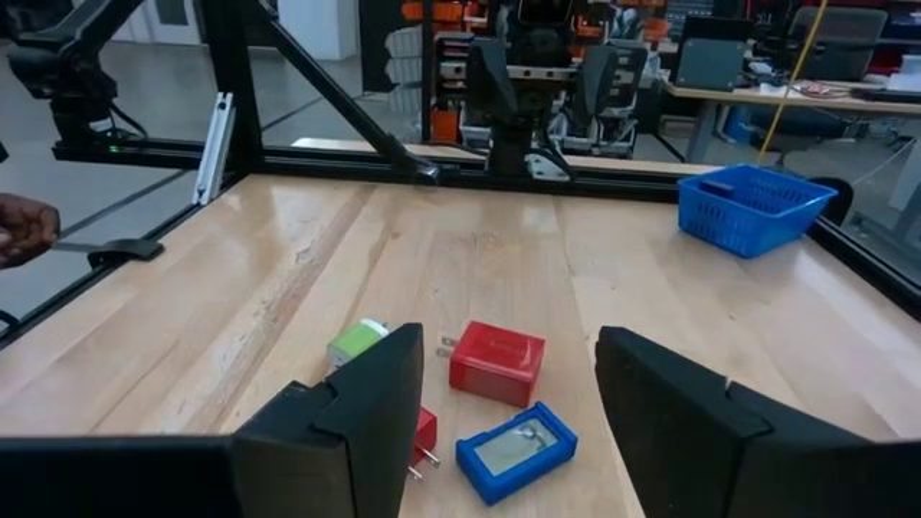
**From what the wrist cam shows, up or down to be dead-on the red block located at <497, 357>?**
Head down to aim at the red block located at <497, 357>.

